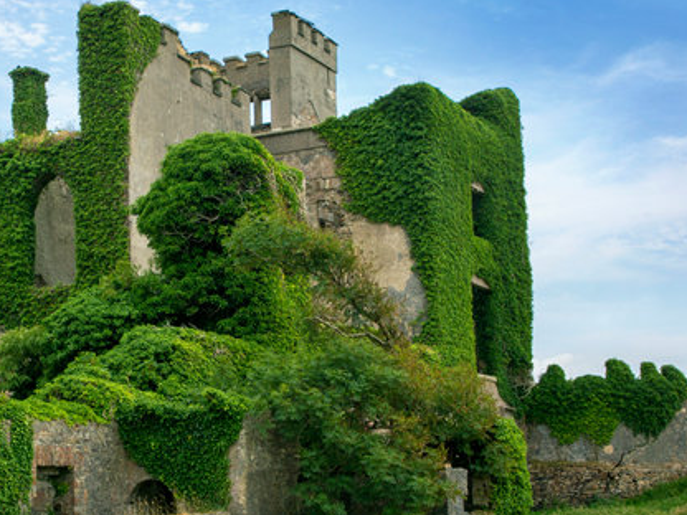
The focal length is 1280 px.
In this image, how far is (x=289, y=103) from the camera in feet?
121

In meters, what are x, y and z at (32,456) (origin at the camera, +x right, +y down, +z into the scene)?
(-4.02, 2.57, 16.23)

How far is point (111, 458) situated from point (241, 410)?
6.68ft

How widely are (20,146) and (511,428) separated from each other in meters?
12.8

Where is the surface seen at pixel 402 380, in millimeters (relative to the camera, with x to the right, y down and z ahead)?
(912, 1925, 20205)

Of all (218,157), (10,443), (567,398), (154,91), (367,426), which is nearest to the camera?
(10,443)

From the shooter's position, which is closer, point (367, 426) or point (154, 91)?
point (367, 426)

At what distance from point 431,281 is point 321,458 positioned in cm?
1236

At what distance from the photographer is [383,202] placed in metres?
31.9

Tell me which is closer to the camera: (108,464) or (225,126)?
(108,464)

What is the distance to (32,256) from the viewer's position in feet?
90.5

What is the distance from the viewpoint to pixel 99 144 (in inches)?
1082

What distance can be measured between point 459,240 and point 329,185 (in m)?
3.60

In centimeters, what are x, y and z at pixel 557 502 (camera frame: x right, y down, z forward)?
(576, 664, 3523)

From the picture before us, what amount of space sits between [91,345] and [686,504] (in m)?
18.5

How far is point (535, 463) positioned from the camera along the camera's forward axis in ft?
118

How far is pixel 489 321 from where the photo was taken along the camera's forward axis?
35.5m

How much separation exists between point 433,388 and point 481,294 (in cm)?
1523

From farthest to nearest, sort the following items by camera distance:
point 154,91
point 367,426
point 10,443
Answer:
point 154,91 → point 367,426 → point 10,443

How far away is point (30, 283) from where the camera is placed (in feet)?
90.2

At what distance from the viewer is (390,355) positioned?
21.5 metres

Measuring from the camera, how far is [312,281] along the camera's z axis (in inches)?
1021
